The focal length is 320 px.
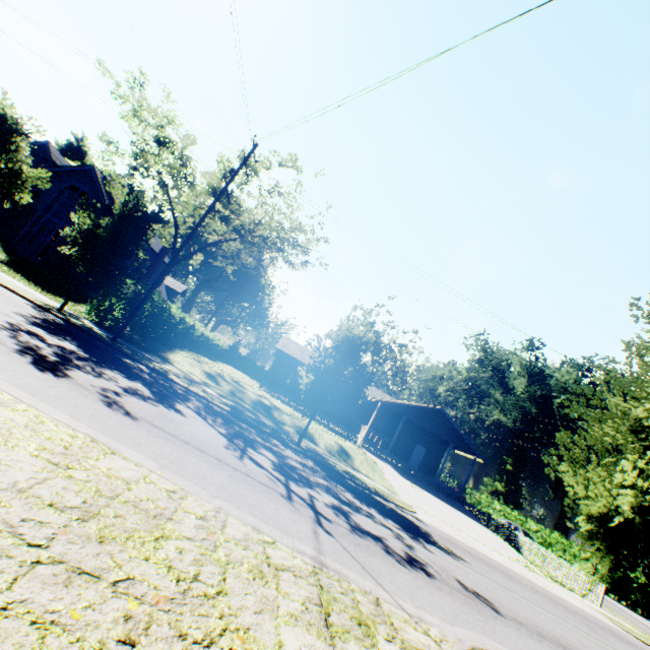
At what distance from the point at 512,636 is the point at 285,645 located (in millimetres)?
6460

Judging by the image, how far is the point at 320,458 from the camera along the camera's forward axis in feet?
48.0

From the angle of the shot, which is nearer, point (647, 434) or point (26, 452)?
point (26, 452)

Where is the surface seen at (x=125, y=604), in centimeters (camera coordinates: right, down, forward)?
(-152, 213, 247)

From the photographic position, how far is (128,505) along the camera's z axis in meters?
3.59

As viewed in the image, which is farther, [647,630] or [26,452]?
[647,630]

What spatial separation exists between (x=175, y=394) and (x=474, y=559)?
41.2 ft

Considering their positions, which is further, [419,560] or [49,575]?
[419,560]

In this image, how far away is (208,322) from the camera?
67.4 m

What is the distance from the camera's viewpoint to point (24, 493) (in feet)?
9.73

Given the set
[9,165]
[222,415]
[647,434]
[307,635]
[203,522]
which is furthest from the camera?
[9,165]

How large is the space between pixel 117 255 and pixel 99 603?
48.3 ft

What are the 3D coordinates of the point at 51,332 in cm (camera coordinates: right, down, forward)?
(-836, 23, 993)

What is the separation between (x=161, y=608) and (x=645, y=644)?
78.2 ft

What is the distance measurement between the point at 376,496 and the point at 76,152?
79.9m

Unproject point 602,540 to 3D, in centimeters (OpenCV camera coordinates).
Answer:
(486, 378, 569)

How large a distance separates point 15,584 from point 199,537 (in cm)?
184

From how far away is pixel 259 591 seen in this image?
3416mm

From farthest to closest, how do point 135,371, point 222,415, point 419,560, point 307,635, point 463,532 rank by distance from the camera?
point 463,532 → point 222,415 → point 135,371 → point 419,560 → point 307,635

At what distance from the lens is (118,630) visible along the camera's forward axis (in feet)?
7.43

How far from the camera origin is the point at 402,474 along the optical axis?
25.7 m

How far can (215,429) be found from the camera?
9594 millimetres

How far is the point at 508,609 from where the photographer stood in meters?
8.17
